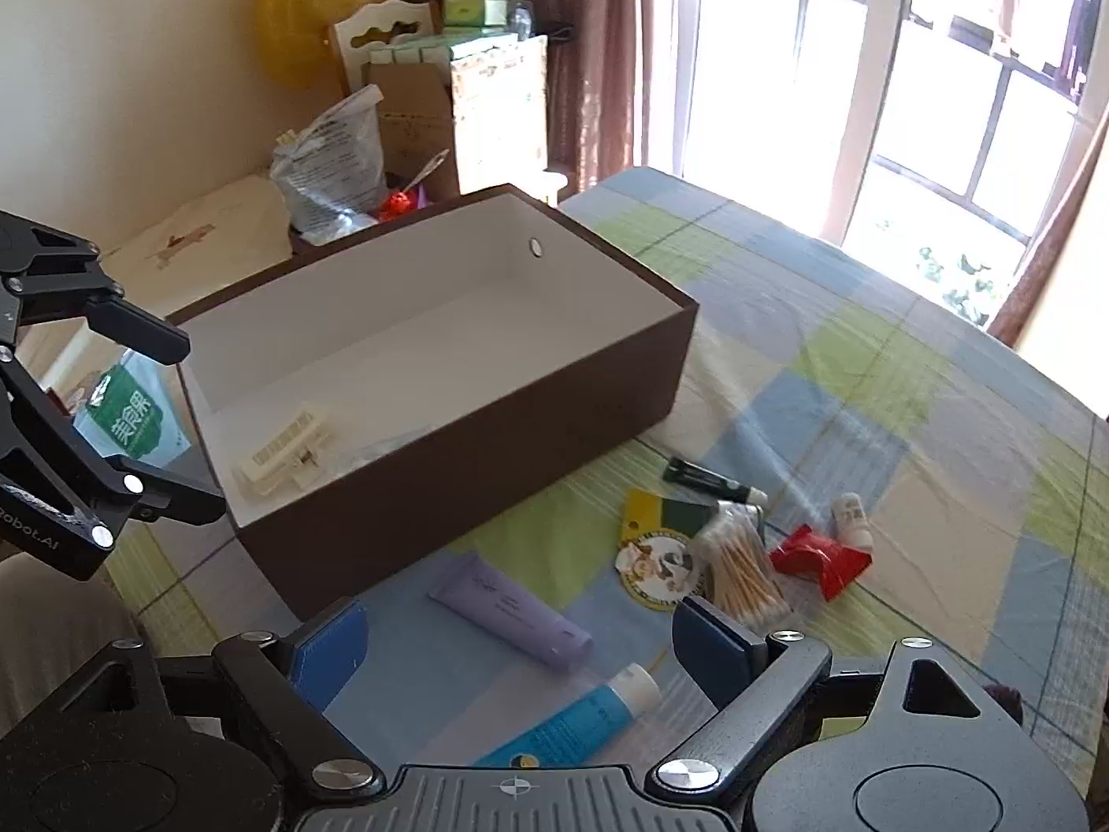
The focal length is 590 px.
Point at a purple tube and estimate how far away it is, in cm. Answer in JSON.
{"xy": [512, 618], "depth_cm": 37.6}
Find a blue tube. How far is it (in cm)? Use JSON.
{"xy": [580, 722], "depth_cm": 31.8}
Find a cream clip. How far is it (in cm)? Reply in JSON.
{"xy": [287, 454], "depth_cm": 43.6}
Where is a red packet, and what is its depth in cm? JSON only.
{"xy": [822, 555], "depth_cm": 36.5}
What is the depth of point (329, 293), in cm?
49.9
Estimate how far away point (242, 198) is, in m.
1.421
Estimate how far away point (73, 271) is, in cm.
18.9
